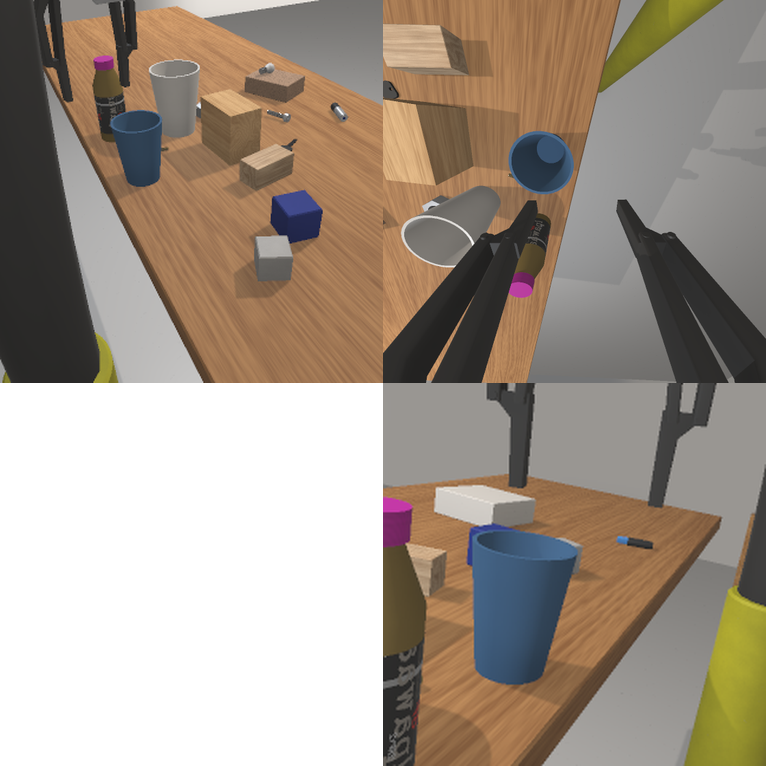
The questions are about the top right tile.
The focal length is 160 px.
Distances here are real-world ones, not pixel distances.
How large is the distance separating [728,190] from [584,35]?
1.78 meters

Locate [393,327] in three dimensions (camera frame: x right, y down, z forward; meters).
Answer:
(-0.527, 0.398, 0.457)

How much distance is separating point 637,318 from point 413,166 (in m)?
2.95

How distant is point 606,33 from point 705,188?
1.60m

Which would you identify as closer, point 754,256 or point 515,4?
point 515,4

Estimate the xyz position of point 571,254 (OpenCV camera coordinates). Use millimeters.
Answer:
(-40, 665, 1648)

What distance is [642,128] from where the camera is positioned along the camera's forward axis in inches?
44.34

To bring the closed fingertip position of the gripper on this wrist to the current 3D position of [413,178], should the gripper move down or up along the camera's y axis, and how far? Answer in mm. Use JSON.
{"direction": "up", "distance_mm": 29}

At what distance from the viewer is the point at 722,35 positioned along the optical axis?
0.92 meters

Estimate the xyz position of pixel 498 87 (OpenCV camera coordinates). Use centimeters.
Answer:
(-10.3, -14.0, 21.1)

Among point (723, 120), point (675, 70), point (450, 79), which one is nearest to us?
point (450, 79)

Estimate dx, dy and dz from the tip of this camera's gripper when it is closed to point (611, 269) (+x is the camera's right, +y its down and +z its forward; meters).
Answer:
(0.409, 0.858, 1.618)

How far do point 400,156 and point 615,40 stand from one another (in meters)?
1.21

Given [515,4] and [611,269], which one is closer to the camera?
[515,4]

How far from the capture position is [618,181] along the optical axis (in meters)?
1.30

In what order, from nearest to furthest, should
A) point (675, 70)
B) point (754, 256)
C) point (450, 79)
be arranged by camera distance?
point (450, 79) < point (675, 70) < point (754, 256)

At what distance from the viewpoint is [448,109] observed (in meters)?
0.19

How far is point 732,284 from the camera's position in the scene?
193.5 centimetres

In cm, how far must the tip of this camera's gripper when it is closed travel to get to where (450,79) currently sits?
24.0

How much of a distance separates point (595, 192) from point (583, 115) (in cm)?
112.9

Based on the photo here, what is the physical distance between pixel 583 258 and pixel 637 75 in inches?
64.23

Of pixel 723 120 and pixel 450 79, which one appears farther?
pixel 723 120

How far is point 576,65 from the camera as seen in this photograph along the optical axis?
8.00 inches

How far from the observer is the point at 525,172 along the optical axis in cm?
19.3

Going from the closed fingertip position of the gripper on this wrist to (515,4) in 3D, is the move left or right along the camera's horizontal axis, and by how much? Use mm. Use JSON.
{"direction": "left", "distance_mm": 69}

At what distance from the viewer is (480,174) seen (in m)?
0.26

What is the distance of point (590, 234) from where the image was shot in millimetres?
1535
